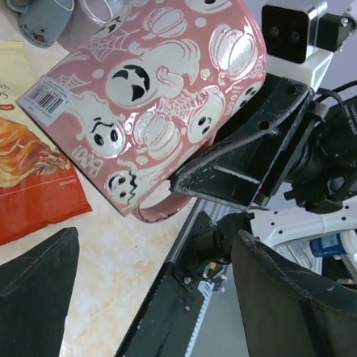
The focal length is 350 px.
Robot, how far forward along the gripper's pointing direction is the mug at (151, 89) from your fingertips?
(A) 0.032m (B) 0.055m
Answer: (B) 0.055m
